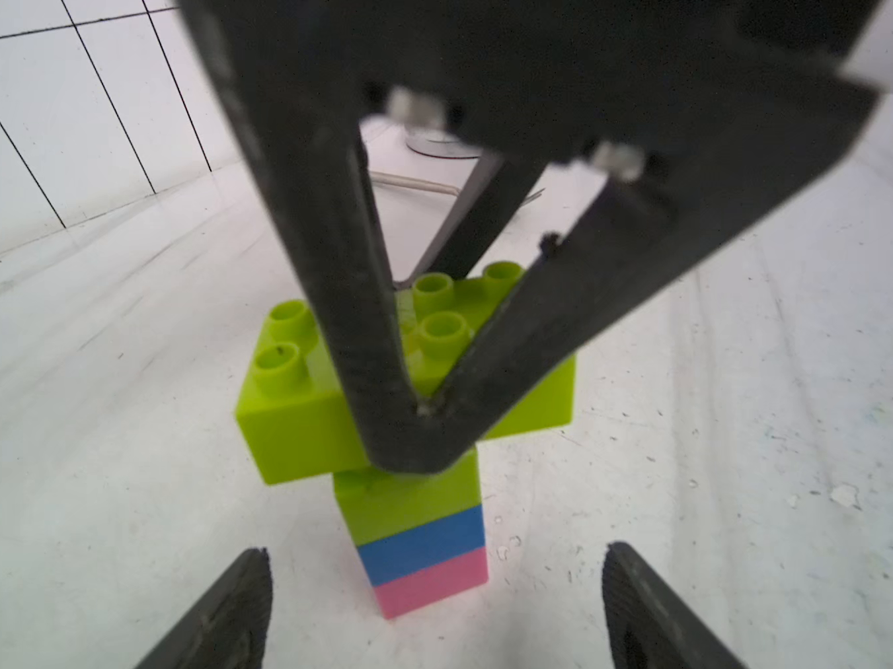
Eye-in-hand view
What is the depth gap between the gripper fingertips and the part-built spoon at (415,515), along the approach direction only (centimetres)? 0.6 cm
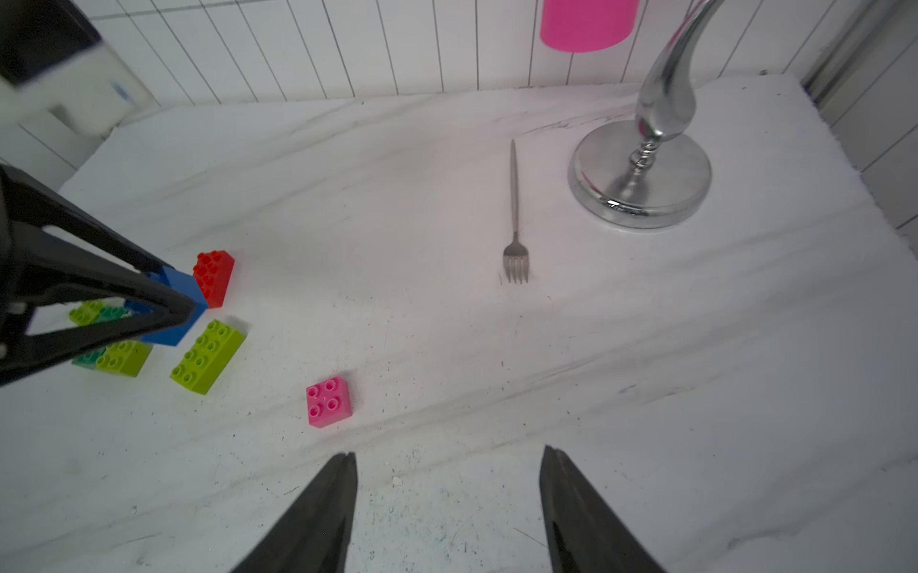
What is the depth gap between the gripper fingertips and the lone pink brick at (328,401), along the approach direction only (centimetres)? 14.6 cm
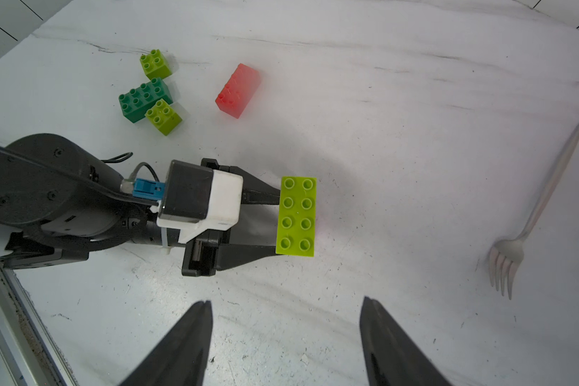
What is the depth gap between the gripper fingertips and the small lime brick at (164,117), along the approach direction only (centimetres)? 25.7 cm
